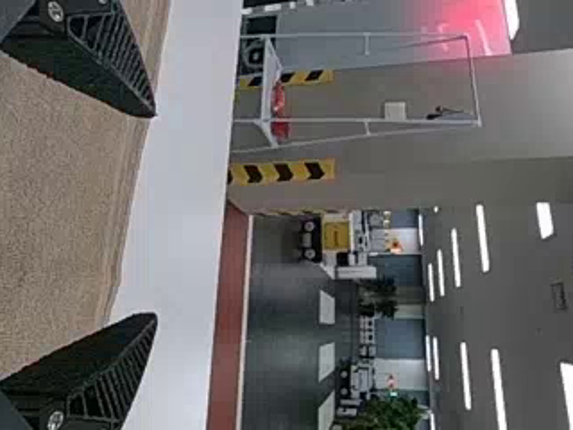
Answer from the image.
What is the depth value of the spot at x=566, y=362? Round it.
335 cm

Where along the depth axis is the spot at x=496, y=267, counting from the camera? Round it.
541 cm

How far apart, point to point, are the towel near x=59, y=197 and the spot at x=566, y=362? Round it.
429 cm

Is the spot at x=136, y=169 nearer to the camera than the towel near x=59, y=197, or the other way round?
the towel near x=59, y=197

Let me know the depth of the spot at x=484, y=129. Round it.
209 cm

